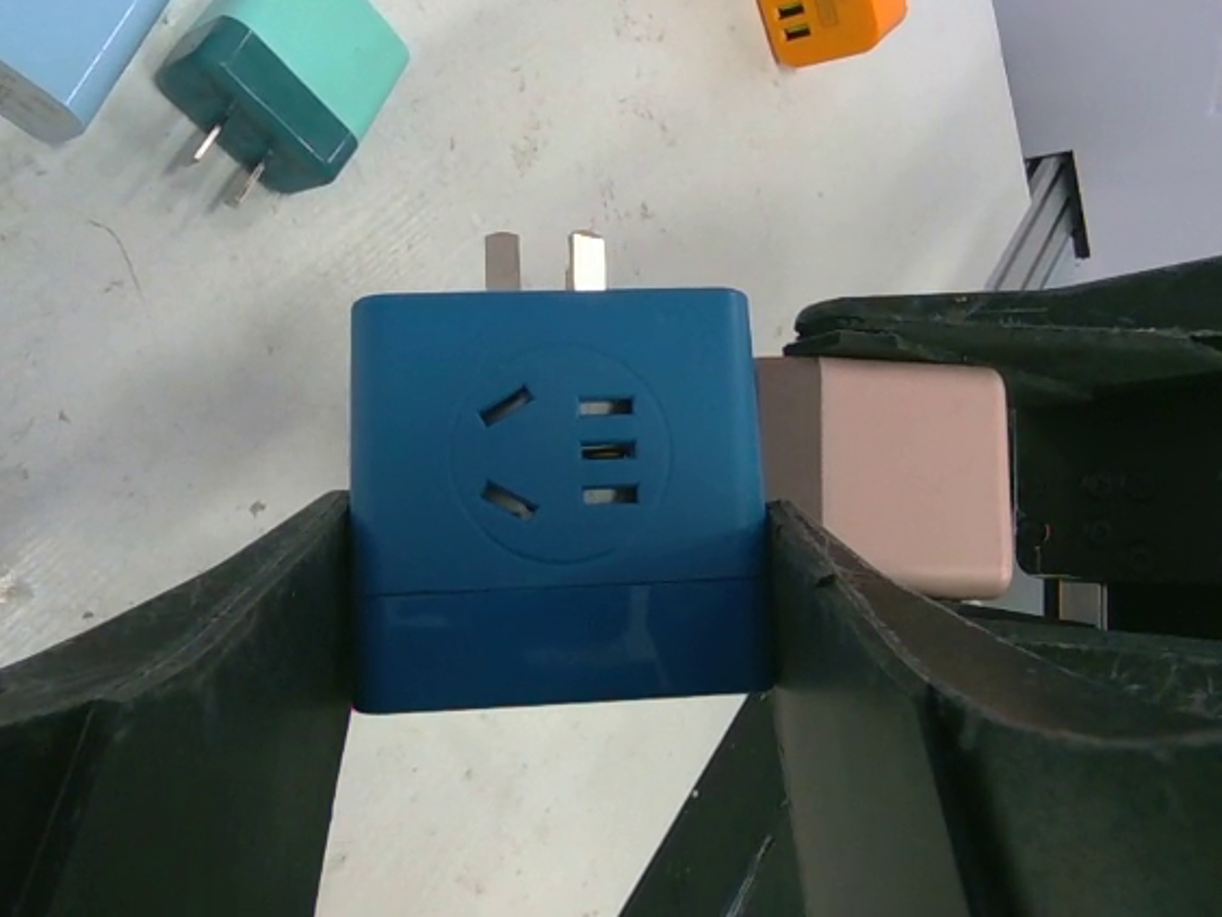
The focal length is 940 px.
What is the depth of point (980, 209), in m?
0.599
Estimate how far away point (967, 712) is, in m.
0.066
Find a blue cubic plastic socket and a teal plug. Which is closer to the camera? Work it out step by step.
Blue cubic plastic socket: at (560, 582), depth ≈ 12.8 cm
Teal plug: at (280, 72), depth ≈ 20.9 cm
Depths: 12.8 < 20.9
Closer: blue cubic plastic socket
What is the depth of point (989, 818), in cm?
5.9
